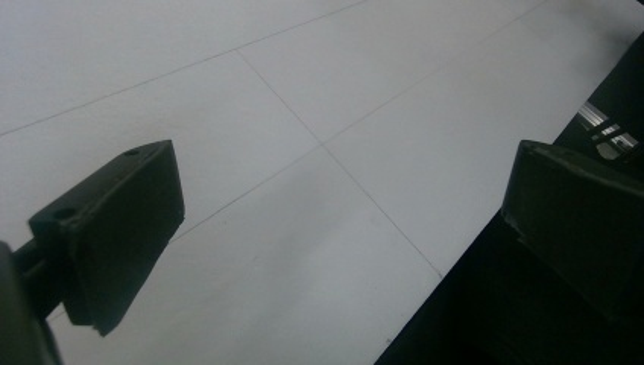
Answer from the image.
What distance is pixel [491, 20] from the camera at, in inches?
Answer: 13.4 in.
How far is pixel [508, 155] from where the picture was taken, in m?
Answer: It's about 0.255 m away.
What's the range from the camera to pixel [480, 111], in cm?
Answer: Around 26.9 cm.
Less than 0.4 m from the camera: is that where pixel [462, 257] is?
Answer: yes
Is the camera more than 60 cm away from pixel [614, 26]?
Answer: no
